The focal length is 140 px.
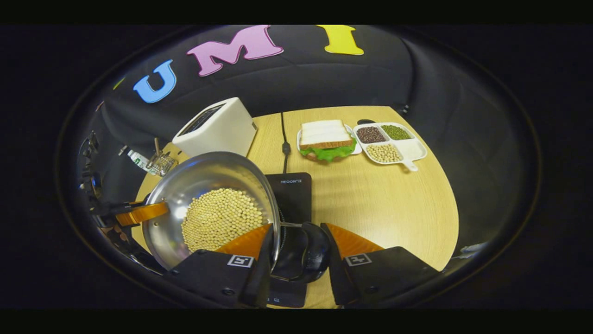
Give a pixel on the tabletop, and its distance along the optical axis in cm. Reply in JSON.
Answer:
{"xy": [394, 199], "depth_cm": 19.8}

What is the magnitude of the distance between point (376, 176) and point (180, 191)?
0.38 metres

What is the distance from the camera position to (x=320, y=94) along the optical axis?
479mm

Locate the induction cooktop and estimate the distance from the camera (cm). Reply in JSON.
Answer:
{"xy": [292, 190], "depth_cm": 21.3}

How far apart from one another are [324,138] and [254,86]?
46.3cm

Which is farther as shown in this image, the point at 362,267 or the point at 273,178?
the point at 273,178

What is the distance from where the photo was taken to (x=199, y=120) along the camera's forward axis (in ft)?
0.78

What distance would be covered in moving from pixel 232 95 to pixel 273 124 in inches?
13.67

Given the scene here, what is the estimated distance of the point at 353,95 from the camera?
0.46 metres

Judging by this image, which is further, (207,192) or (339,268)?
(207,192)

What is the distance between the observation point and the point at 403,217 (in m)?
0.17

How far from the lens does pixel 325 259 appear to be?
0.09 meters

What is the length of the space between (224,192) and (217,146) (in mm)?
105

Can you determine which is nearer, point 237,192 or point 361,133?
point 237,192

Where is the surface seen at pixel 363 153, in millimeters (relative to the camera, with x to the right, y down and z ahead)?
(140, -58, 266)

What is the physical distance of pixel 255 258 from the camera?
0.245ft

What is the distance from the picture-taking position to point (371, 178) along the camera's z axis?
23.0 centimetres

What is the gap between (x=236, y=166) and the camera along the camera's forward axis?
0.19m

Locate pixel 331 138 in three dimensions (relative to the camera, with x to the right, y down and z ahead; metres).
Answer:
(0.066, -0.084, 0.250)
